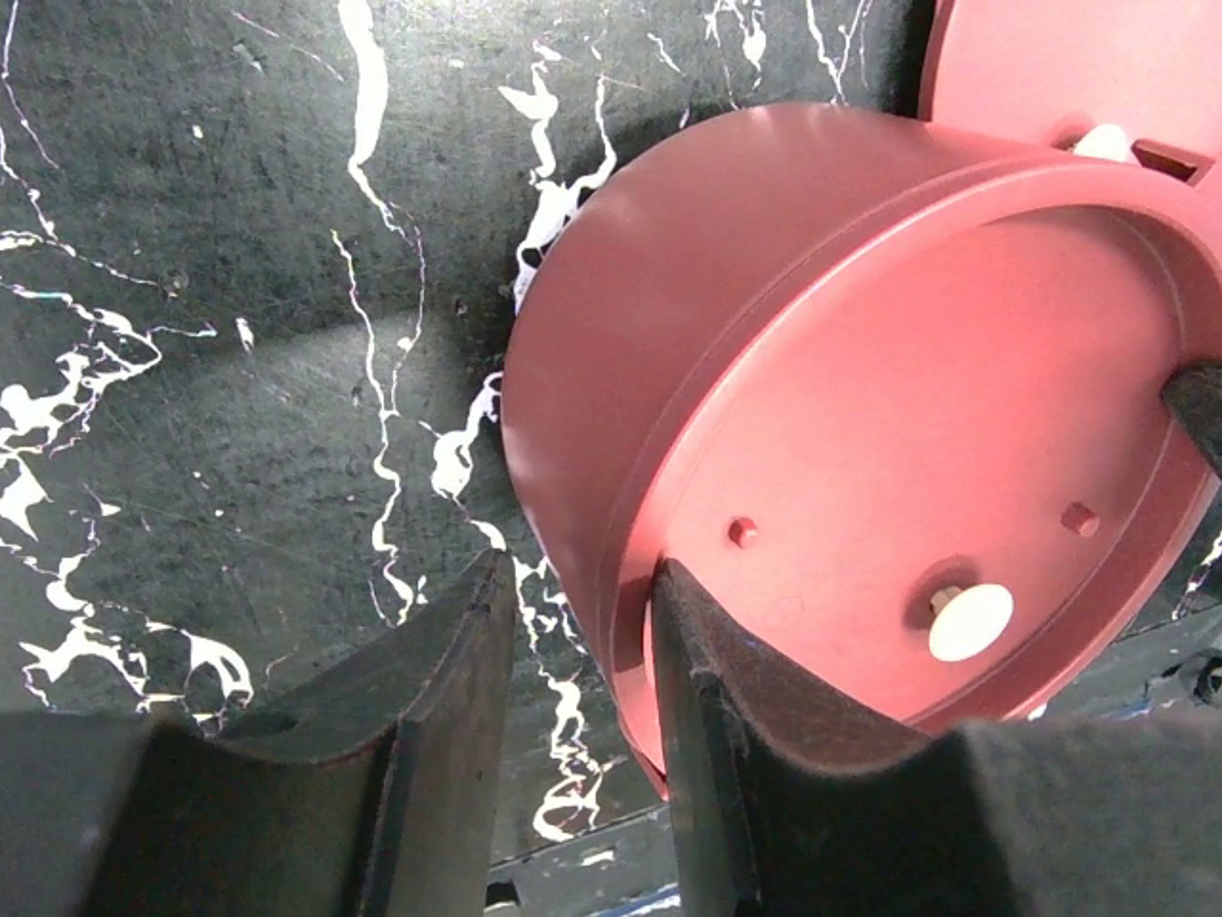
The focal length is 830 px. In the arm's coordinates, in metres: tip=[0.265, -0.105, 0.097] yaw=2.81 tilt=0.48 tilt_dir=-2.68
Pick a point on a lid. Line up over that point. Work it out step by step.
Lid: at (1198, 71)
Where the gripper would land: (577, 564)
Gap right in the image ≈ 0.226 m
Gap up in the image ≈ 0.067 m
Image right, in the arm's axes = (cos(yaw), sin(yaw)) = (cos(2.81), sin(2.81)) = (-0.946, 0.326)
Image up, in the arm's axes = (-sin(yaw), cos(yaw)) = (-0.326, -0.946)
Move = gap right · image right + gap up · image up = 0.226 · (-0.946, 0.326) + 0.067 · (-0.326, -0.946) = (-0.236, 0.010) m
Goal = tip + move = (0.265, -0.105) + (-0.236, 0.010) = (0.029, -0.095) m
Length of the move = √((-0.236)² + 0.010²) = 0.236 m
Lined up already (within 0.02 m)? 0.236 ≥ 0.02, so no
